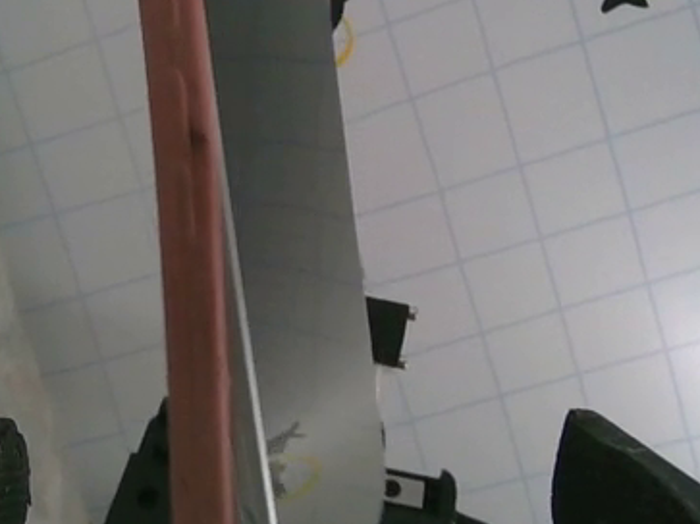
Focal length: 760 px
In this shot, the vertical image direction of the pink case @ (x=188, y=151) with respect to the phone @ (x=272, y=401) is up.
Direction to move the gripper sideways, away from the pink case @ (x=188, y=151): right.
